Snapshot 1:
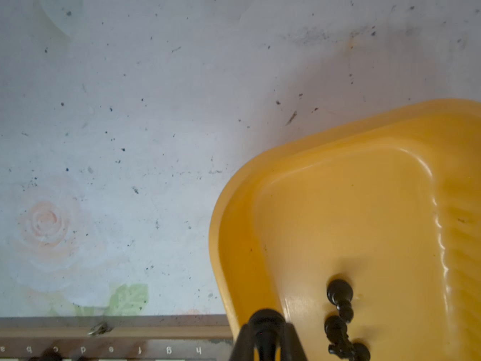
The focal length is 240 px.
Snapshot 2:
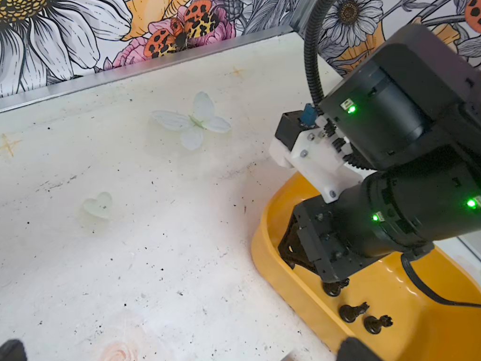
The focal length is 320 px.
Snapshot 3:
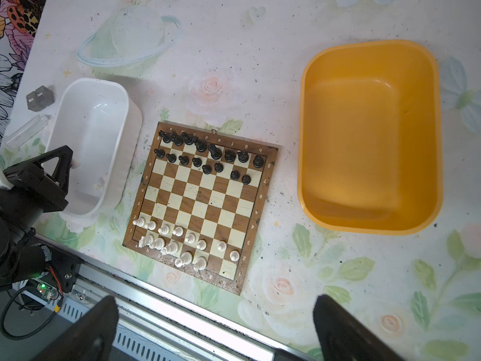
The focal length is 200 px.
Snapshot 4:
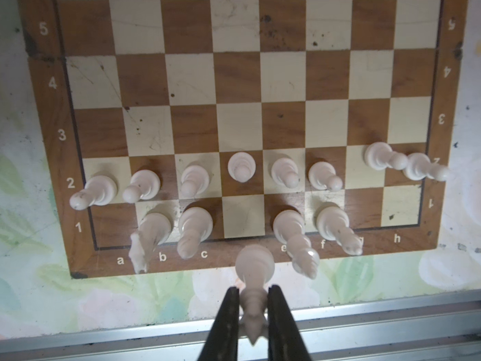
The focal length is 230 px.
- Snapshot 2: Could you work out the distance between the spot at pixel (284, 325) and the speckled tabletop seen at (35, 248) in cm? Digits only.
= 27.8
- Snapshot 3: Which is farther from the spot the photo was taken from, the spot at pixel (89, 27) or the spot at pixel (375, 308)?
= spot at pixel (89, 27)
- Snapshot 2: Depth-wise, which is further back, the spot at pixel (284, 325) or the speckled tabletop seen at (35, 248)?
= spot at pixel (284, 325)
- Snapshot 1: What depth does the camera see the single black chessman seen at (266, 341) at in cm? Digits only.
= 8.5
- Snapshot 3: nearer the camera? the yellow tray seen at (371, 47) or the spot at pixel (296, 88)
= yellow tray seen at (371, 47)
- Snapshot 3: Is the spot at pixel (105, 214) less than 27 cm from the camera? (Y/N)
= N
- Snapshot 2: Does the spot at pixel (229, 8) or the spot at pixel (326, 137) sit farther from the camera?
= spot at pixel (229, 8)
